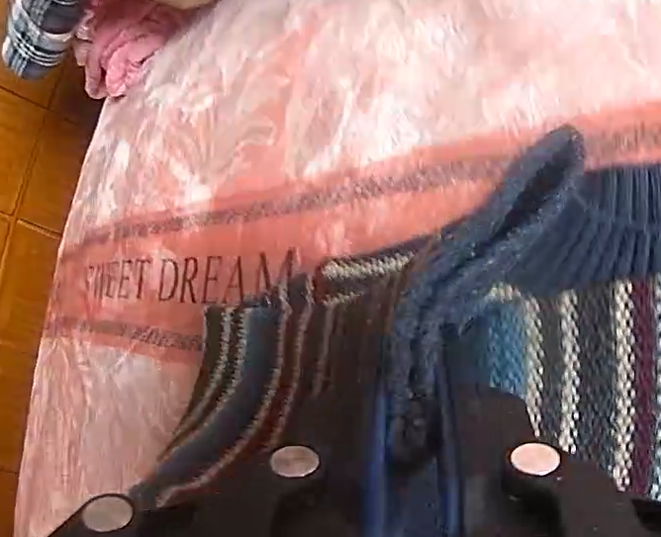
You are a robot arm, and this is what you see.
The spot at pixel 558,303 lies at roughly 25 cm from the camera.
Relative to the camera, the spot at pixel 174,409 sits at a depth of 50 cm.
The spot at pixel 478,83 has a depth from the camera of 34 cm.
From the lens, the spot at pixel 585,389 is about 23 cm away.
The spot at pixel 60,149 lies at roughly 190 cm from the camera.
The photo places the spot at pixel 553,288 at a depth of 26 cm.
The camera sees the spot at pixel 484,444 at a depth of 9 cm.
